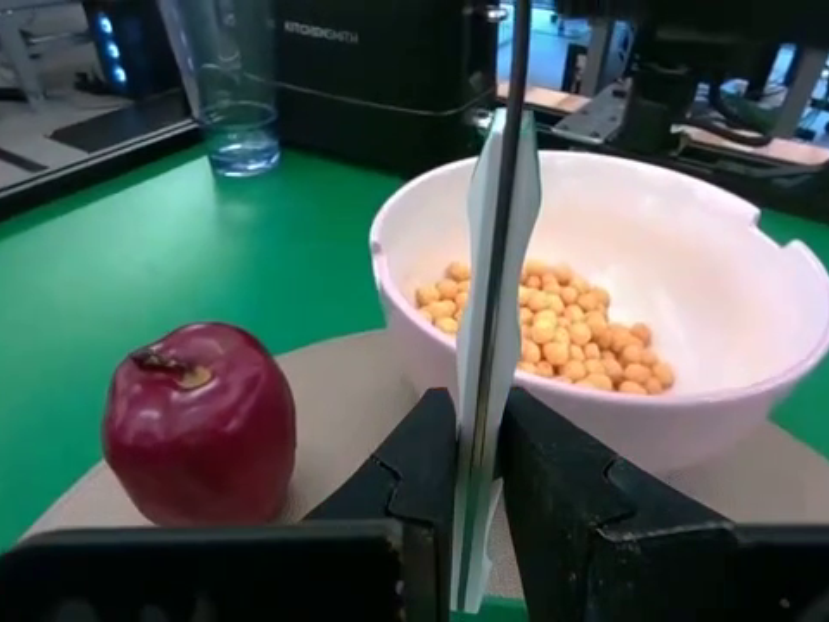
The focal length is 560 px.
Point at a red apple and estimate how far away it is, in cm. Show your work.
Pixel: (199, 434)
Edges: (104, 425), (294, 425)
Size in pixels = 294 − 104 = 190 px
True size ≈ 6.1 cm
Depth = focal length × true size / size in pixels = 560 × 6.1 / 190 = 18.0 cm
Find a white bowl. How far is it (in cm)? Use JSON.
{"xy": [655, 234], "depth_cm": 29.5}
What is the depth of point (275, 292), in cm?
35.7
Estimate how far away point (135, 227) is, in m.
0.414
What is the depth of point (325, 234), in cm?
41.6
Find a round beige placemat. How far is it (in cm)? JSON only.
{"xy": [771, 482], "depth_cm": 25.4}
